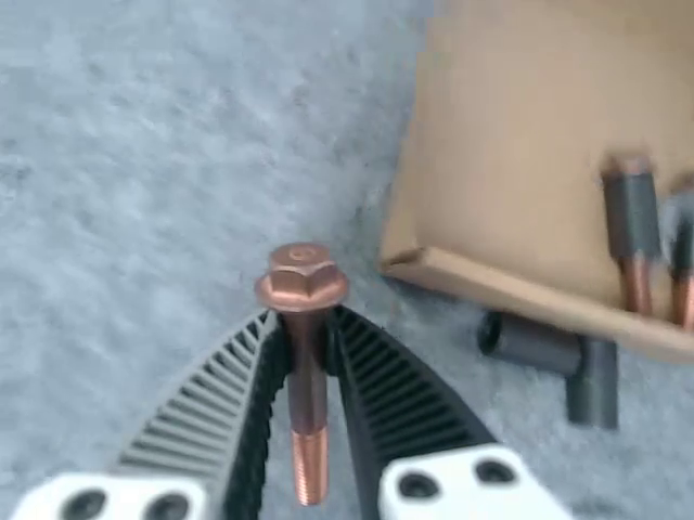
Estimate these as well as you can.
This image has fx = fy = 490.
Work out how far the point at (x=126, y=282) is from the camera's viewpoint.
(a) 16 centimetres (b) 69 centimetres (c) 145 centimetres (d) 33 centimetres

(a)

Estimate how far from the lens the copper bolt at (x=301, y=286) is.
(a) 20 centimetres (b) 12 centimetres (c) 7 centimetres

(b)

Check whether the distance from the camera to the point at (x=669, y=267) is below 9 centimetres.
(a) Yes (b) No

(b)

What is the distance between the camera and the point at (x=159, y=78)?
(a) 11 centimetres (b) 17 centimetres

(b)

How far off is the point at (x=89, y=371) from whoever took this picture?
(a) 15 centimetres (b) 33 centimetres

(a)

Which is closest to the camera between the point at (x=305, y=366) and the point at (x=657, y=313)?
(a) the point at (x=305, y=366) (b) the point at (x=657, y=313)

(a)

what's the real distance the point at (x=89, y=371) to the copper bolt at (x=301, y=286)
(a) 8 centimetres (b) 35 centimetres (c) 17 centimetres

(a)

